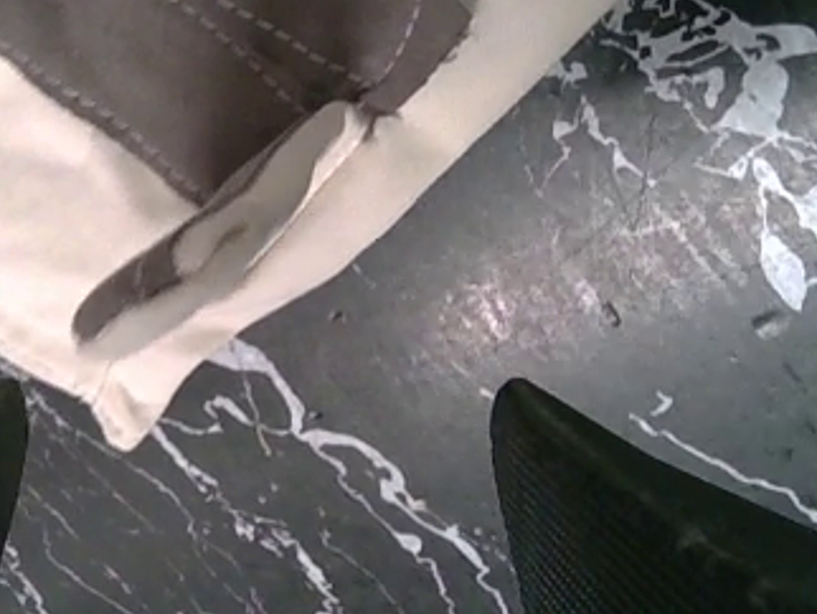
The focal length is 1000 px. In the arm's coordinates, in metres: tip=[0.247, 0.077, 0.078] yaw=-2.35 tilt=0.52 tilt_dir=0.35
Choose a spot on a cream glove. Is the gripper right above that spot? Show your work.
Cream glove: at (148, 57)
Going straight down, the gripper lands at: (410, 201)
Error right in the image ≈ -0.059 m
Error up in the image ≈ 0.016 m
Image right, in the arm's axes = (cos(yaw), sin(yaw)) = (cos(-2.35), sin(-2.35)) = (-0.703, -0.711)
Image up, in the arm's axes = (-sin(yaw), cos(yaw)) = (0.711, -0.703)
Move = error right × image right + error up × image up = -0.059 × (-0.703, -0.711) + 0.016 × (0.711, -0.703) = (0.053, 0.031) m
Target = tip + move = (0.247, 0.077) + (0.053, 0.031) = (0.300, 0.108) m
Distance to move = √(0.053² + 0.031²) = 0.061 m
Lined up (within 0.02 m)? 0.061 ≥ 0.02, so no
